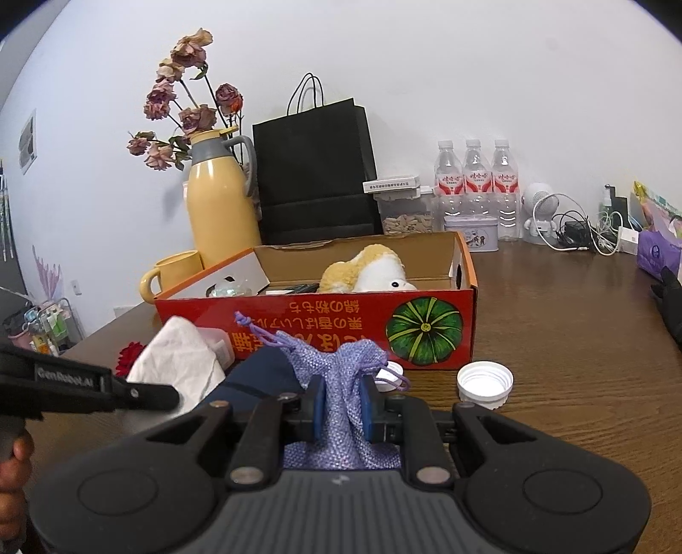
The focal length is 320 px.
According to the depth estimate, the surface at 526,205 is five hundred seventy-two millimetres from the camera.
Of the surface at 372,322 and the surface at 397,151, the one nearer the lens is the surface at 372,322.
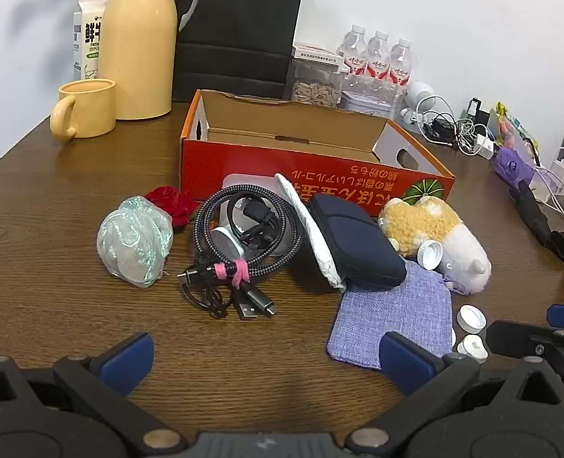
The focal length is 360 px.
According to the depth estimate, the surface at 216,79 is six hundred eighty-one millimetres from the camera.
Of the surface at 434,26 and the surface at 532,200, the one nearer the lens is the surface at 532,200.
